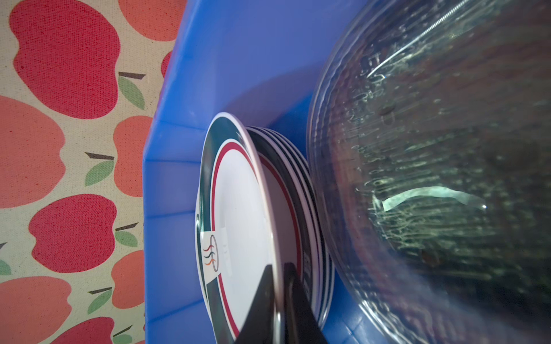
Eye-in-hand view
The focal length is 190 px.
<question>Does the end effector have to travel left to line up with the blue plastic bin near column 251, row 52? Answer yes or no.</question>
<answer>yes</answer>
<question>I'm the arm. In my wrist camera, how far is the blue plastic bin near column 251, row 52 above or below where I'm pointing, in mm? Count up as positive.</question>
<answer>92</answer>
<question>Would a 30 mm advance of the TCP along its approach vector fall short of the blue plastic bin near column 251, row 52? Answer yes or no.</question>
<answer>yes</answer>
